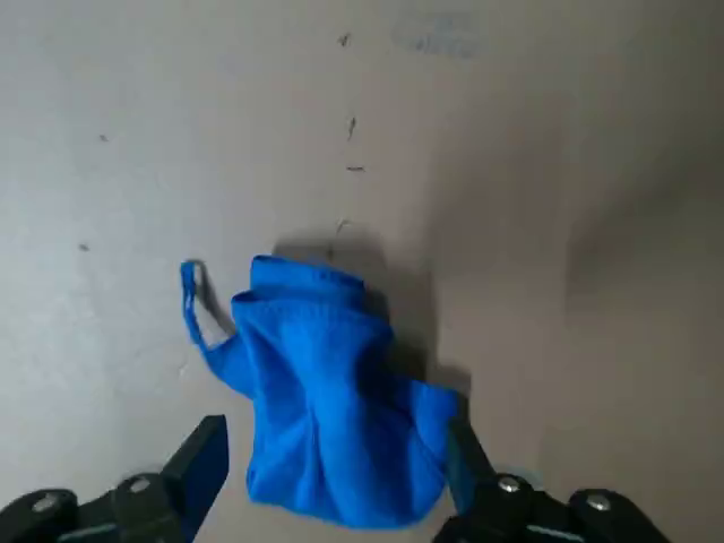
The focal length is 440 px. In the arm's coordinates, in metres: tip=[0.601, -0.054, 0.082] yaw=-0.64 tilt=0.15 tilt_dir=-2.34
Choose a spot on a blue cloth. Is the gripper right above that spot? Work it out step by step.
Blue cloth: at (328, 397)
Going straight down, the gripper lands at: (346, 371)
Error right in the image ~ -0.009 m
Error up in the image ~ -0.015 m
Image right, in the arm's axes = (cos(yaw), sin(yaw)) = (cos(-0.64), sin(-0.64)) = (0.802, -0.597)
Image up, in the arm's axes = (-sin(yaw), cos(yaw)) = (0.597, 0.802)
Move = error right * image right + error up * image up = -0.009 * (0.802, -0.597) + (-0.015) * (0.597, 0.802) = (-0.016, -0.007) m
Target = tip + move = (0.601, -0.054) + (-0.016, -0.007) = (0.585, -0.061) m
Length of the move = sqrt((-0.016)**2 + (-0.007)**2) = 0.017 m
Lined up (within 0.02 m)? 0.017 < 0.02, so yes
